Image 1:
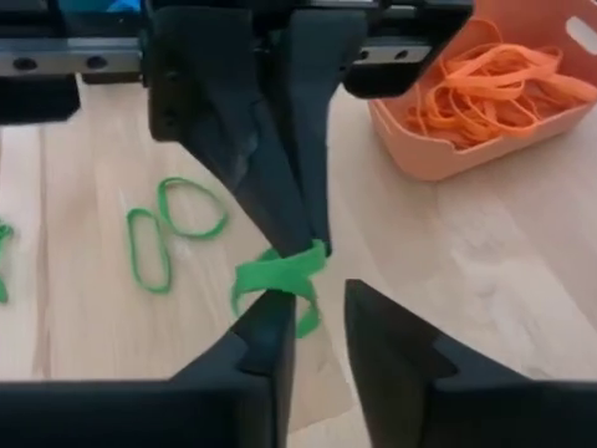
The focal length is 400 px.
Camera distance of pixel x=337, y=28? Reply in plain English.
Pixel x=337, y=28 appears at a camera distance of 130 mm.
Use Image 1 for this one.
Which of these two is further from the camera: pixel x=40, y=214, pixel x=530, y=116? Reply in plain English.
Comparing how far pixel x=40, y=214 and pixel x=530, y=116 are from the camera, the farther is pixel x=40, y=214.
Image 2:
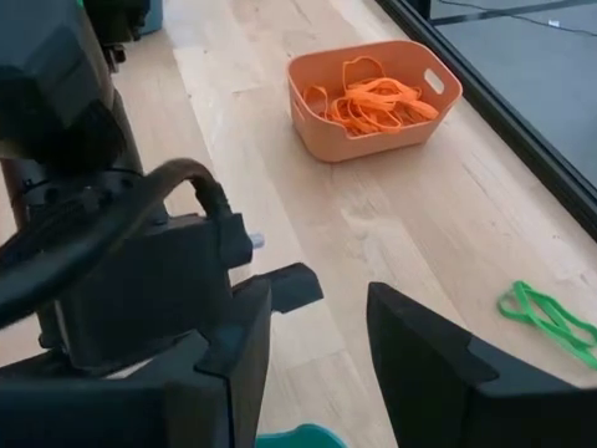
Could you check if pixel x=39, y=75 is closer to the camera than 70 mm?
no
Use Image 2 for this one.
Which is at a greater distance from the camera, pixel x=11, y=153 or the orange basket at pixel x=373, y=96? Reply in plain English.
Between pixel x=11, y=153 and the orange basket at pixel x=373, y=96, the greater distance from the camera belongs to the orange basket at pixel x=373, y=96.
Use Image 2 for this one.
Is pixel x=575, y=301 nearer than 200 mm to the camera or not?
no
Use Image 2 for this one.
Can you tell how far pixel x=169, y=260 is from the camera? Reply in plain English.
In camera coordinates, pixel x=169, y=260 has a depth of 122 mm.
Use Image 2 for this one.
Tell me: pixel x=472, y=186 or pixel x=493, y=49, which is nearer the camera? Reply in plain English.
For pixel x=472, y=186 versus pixel x=493, y=49, closer to the camera is pixel x=472, y=186.
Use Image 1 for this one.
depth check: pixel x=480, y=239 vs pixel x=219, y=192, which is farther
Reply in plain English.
Comparing pixel x=219, y=192 and pixel x=480, y=239, the more distant object is pixel x=219, y=192.
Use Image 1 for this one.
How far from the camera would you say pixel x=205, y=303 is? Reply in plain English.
From the lens, pixel x=205, y=303 is about 275 mm away.
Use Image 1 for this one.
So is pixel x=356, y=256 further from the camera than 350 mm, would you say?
no
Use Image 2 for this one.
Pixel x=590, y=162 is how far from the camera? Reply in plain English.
The camera sees pixel x=590, y=162 at a depth of 1685 mm.
